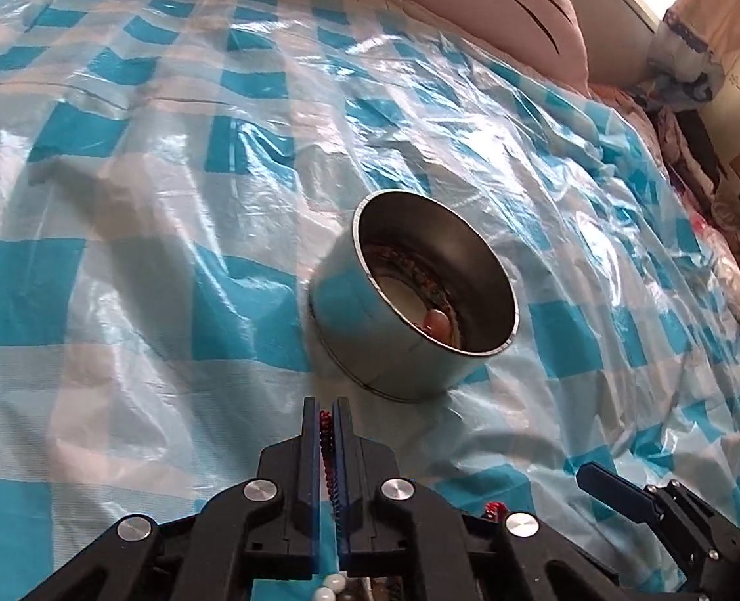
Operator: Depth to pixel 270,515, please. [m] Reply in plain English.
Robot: From the viewpoint of this photo, pixel 270,515 is 0.072 meters away.
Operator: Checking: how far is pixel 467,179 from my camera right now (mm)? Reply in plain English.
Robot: Pixel 467,179 sits 318 millimeters from the camera.
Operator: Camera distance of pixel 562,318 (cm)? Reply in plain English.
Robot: From the viewpoint of this photo, pixel 562,318 is 27.3 centimeters away.
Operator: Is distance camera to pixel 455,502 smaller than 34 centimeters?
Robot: yes
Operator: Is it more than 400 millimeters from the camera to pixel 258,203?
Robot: no
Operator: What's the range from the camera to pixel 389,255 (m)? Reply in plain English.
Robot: Measured from the camera, pixel 389,255 is 0.234 meters away.
